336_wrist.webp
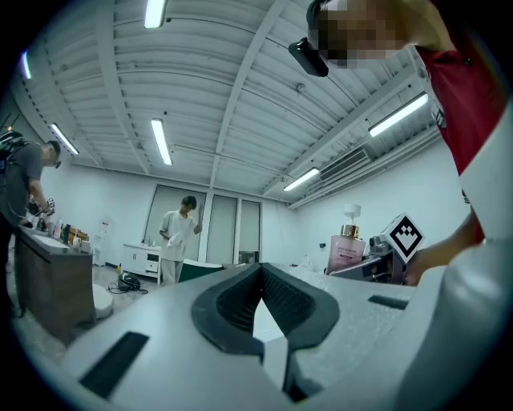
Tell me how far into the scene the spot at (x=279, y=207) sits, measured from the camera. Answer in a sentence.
Seen from the camera, the spot at (x=279, y=207) lies at a depth of 4.81 meters.
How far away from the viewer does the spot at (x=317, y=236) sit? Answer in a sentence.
Looking through the camera, the spot at (x=317, y=236) is about 3.88 meters away.
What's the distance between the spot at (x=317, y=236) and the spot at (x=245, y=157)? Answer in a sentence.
The distance from the spot at (x=317, y=236) to the spot at (x=245, y=157) is 3.41 meters.
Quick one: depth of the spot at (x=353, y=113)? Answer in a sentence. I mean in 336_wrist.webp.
The z-distance from the camera to the spot at (x=353, y=113) is 1.38 meters.
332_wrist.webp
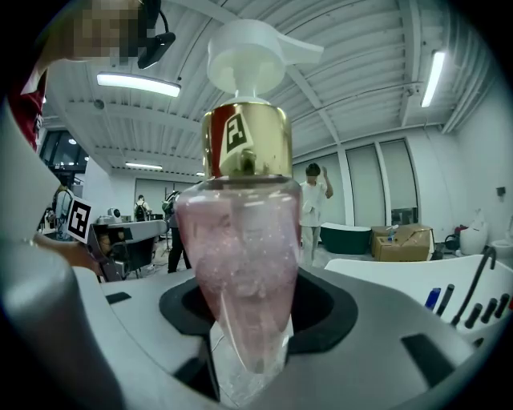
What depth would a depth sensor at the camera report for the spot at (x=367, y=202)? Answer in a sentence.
From the lens, the spot at (x=367, y=202) is about 2.51 meters away.
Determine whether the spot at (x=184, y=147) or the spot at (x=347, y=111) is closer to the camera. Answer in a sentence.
Checking the spot at (x=184, y=147) against the spot at (x=347, y=111), the one with less depth is the spot at (x=347, y=111).
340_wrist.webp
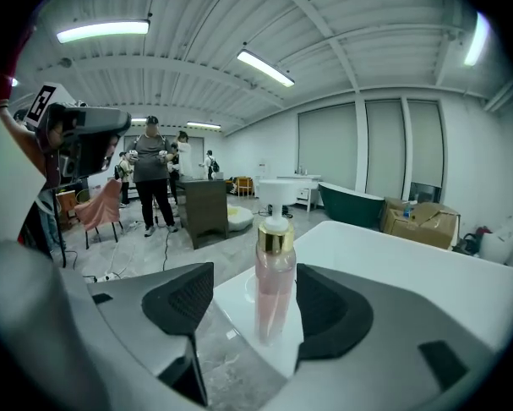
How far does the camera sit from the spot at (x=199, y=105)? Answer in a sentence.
The image puts the spot at (x=199, y=105) at a depth of 3.19 meters.
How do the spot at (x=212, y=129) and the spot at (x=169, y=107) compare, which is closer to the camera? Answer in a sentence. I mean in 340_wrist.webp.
Depth-wise, of the spot at (x=212, y=129) and the spot at (x=169, y=107), the nearer is the spot at (x=169, y=107).
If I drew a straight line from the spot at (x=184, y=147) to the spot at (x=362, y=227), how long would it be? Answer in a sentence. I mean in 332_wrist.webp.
The segment joining the spot at (x=184, y=147) and the spot at (x=362, y=227) has a length of 5.30 meters.
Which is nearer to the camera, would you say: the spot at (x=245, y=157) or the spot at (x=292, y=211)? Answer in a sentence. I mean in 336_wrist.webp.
The nearer to the camera, of the spot at (x=245, y=157) and the spot at (x=292, y=211), is the spot at (x=245, y=157).
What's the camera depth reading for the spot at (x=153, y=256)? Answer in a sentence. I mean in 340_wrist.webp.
The camera sees the spot at (x=153, y=256) at a depth of 1.18 meters.
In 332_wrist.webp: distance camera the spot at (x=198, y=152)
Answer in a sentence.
Seen from the camera, the spot at (x=198, y=152) lies at a depth of 3.60 meters.
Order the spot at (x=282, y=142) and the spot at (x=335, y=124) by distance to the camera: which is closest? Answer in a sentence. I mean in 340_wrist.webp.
Looking at the spot at (x=282, y=142) and the spot at (x=335, y=124), what sits nearer the lens is the spot at (x=335, y=124).
